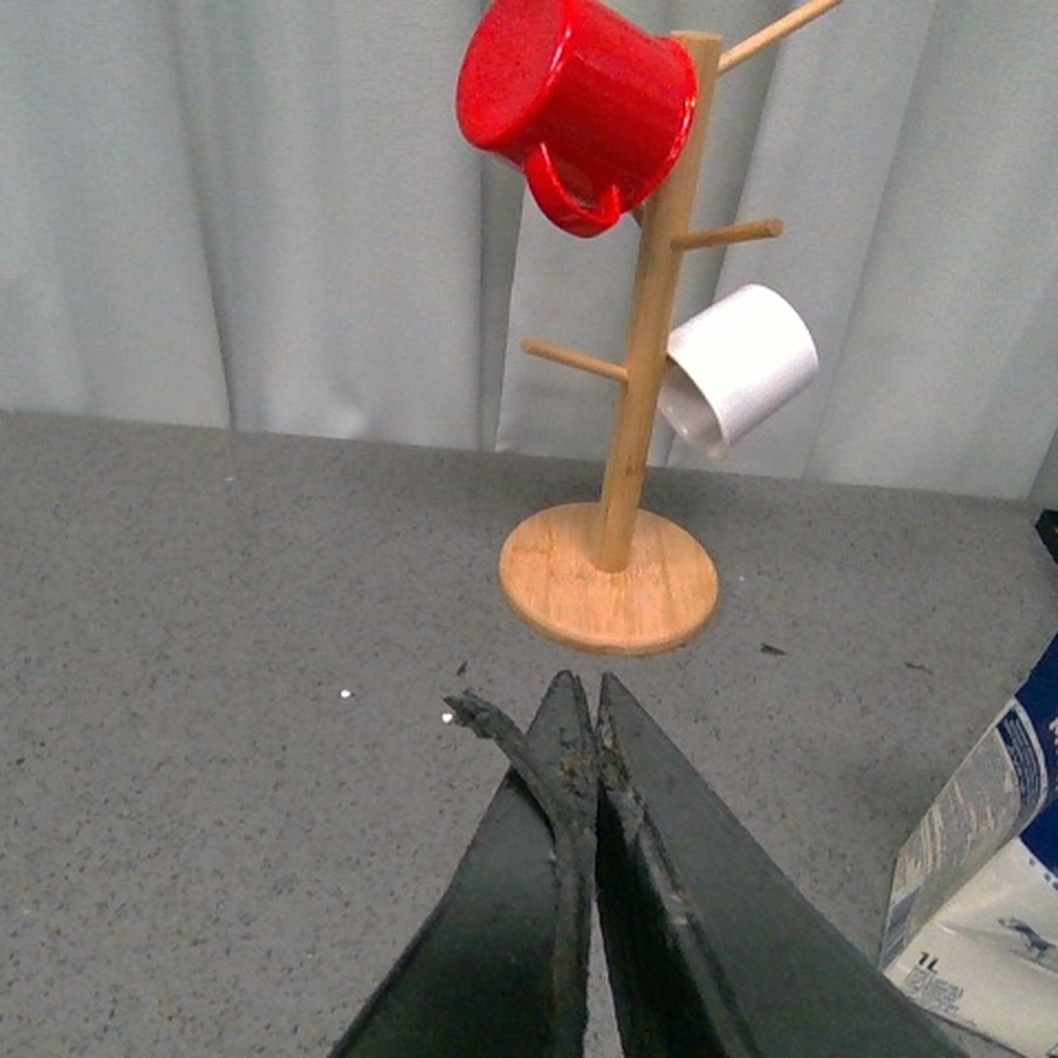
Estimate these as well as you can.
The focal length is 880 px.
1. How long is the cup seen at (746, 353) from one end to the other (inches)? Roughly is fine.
3 inches
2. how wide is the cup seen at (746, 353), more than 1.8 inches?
yes
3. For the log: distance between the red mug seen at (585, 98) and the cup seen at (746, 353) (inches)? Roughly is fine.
6 inches
